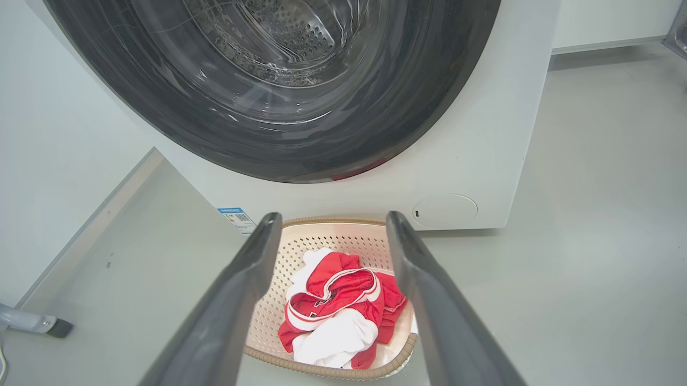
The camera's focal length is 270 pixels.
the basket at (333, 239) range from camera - 50.1cm
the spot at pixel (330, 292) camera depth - 44.7cm
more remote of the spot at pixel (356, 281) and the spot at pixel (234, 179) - the spot at pixel (234, 179)
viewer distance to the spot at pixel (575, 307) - 41.0cm
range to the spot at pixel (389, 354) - 41.7cm
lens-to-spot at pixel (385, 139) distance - 36.4cm
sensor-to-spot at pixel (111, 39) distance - 32.5cm
